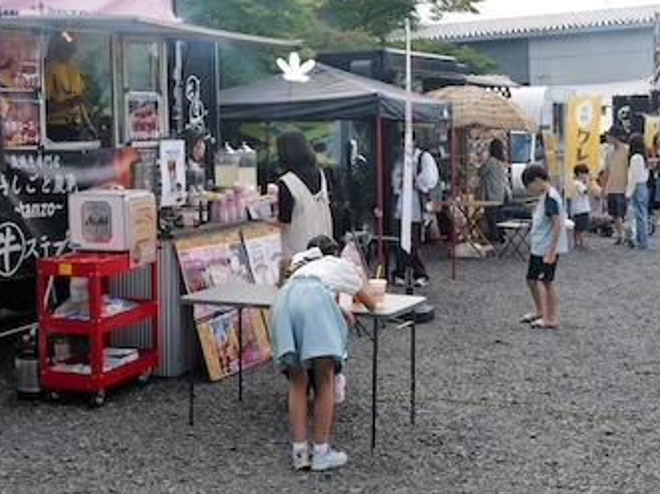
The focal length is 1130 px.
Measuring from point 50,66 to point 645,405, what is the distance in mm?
4731

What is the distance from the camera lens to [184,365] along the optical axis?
764 cm

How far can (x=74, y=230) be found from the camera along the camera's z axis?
6.96 m

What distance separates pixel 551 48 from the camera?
4063cm

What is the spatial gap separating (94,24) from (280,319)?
143 inches

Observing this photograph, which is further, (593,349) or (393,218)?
(393,218)

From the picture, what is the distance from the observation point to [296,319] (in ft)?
18.2

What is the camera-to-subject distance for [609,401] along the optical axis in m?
7.24

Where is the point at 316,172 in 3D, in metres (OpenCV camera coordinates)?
(-0.10, -0.50, 7.55)

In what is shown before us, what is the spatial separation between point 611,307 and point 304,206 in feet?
15.0

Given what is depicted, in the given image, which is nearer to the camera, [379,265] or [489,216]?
[379,265]

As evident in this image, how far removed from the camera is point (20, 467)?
5.67 metres

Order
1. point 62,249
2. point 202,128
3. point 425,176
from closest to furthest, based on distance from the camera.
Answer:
point 62,249 < point 202,128 < point 425,176

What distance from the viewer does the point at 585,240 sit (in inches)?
688

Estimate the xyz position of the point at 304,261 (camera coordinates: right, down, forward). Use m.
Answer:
(-0.14, 0.07, 5.77)

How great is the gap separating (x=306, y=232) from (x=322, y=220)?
0.53ft

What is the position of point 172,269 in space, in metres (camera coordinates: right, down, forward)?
(-1.03, 0.15, 7.40)

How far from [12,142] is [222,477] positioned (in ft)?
11.3

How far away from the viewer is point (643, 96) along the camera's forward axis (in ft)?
90.8

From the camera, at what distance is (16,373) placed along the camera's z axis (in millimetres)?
7023

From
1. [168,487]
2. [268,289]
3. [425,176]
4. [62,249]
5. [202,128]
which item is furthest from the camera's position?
[425,176]

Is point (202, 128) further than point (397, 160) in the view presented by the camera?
No

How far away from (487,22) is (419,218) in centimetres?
3137
